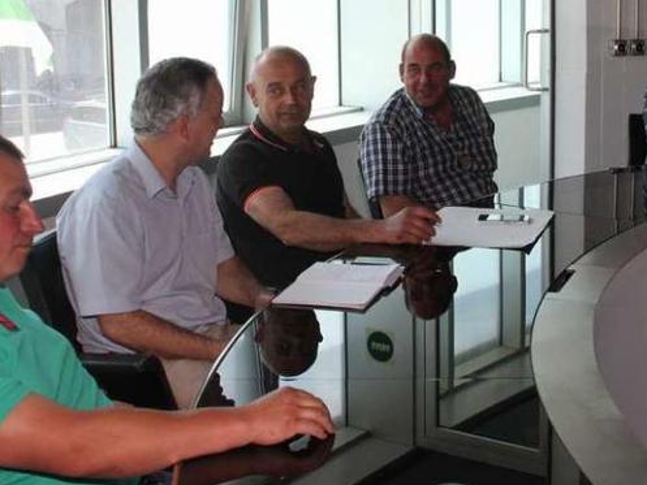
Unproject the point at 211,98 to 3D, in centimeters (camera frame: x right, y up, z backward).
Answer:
(-26, 34, -278)

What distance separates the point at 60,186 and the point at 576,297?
284 cm

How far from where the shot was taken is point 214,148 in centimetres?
540

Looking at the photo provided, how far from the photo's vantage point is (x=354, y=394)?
5.77 feet

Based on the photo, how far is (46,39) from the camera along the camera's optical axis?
4922 millimetres

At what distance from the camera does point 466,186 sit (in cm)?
398

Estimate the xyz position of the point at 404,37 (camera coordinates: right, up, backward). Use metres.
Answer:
(0.46, 1.18, -6.86)

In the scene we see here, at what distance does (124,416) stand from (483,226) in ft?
5.24

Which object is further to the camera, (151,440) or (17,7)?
(17,7)

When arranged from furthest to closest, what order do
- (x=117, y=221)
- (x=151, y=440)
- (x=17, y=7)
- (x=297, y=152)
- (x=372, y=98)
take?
(x=372, y=98) > (x=17, y=7) > (x=297, y=152) > (x=117, y=221) > (x=151, y=440)

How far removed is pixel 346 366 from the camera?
191 centimetres

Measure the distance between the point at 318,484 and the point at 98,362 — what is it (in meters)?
1.05

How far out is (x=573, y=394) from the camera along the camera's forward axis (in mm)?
1626

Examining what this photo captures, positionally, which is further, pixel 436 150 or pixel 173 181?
pixel 436 150

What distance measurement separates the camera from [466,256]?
2.69 m

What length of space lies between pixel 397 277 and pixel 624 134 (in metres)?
3.43

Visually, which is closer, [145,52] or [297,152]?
[297,152]

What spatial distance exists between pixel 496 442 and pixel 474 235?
140 cm

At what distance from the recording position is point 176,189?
2855mm

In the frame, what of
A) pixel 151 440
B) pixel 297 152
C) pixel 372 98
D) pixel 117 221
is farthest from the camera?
pixel 372 98

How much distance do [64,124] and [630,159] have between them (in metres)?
2.36

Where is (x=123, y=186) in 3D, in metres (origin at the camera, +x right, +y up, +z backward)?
(-0.44, 0.12, -2.66)

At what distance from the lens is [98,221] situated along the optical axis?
2589mm
